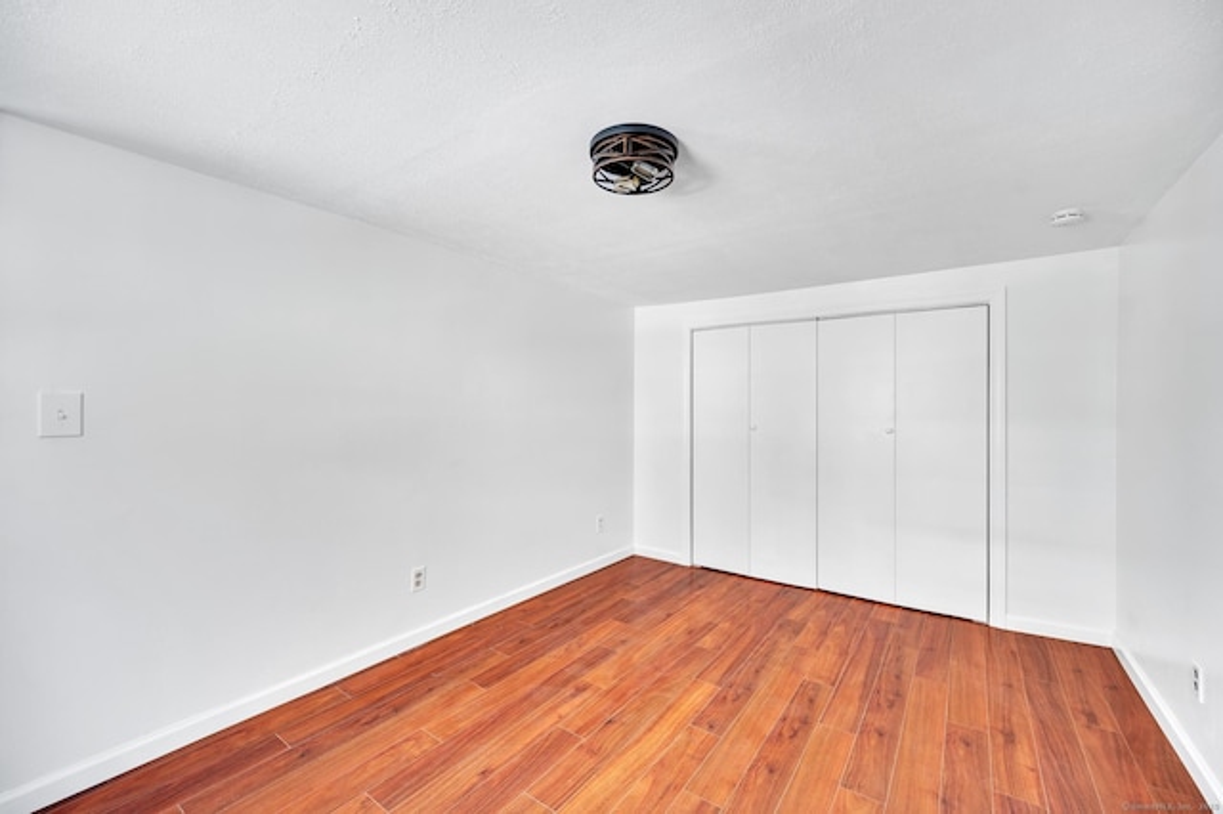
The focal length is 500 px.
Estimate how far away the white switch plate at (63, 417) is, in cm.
164.2
